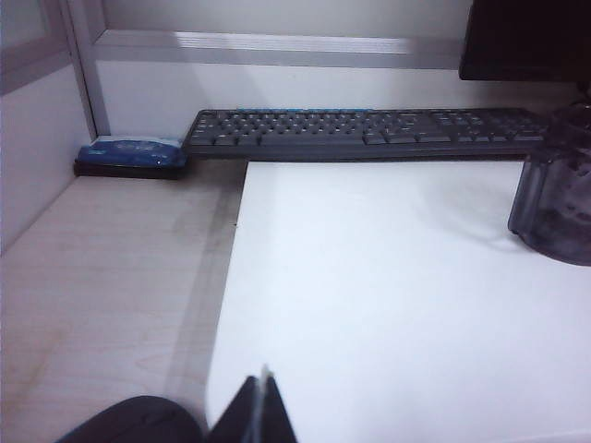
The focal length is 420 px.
Determine whether the dark mouse at [139, 420] is within 6.7 cm of the end-effector fingertips.
A) Yes
B) No
B)
How much space is there between your fingertips and the cup at [556, 197]?
A) 11.1 cm
B) 17.8 cm
C) 28.6 cm
D) 46.0 cm
C)
For alignment with the keyboard at [369, 132], what lateral step should the arm take?
A) 8.0 cm to the left
B) 8.0 cm to the right
B)
